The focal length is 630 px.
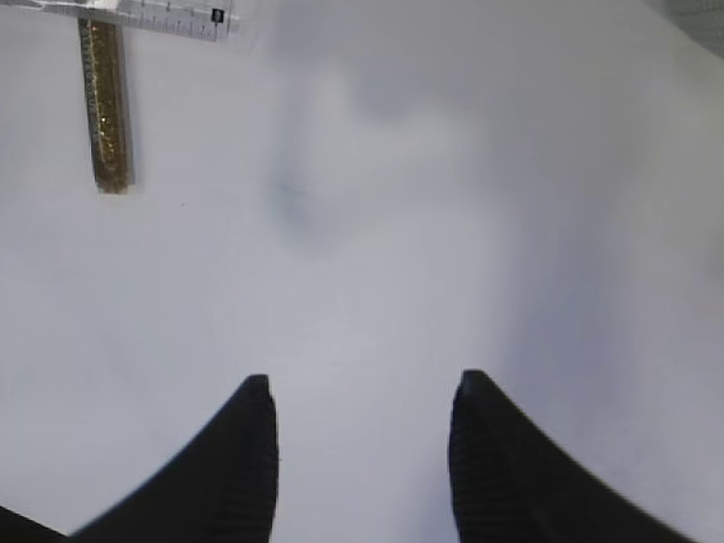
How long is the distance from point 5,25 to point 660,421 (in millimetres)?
339

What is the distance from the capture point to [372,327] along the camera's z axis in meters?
0.291

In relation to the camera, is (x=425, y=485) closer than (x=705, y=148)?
No

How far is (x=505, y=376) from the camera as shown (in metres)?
0.293

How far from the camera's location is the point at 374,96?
268 mm

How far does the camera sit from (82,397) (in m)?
0.307

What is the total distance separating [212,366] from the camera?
300mm

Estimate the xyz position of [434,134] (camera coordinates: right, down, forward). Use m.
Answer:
(0.031, -0.059, 0.270)

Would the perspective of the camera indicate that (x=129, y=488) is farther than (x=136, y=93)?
Yes

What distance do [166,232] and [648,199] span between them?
0.213 metres

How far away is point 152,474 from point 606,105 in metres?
0.271

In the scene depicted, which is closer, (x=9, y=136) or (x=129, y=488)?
(x=9, y=136)

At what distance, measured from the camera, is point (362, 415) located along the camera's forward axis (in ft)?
0.989

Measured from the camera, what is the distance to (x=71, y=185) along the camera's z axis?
28.4 centimetres

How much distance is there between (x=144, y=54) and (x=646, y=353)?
0.257 m

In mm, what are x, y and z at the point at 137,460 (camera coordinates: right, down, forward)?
(-110, 92, 313)

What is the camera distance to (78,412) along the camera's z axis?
30.9 cm

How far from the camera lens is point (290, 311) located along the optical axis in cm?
29.2

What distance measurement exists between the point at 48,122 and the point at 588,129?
0.767 feet

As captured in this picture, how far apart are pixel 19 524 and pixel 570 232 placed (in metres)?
0.305

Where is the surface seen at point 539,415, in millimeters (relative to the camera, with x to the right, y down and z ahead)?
(83, 67, 297)
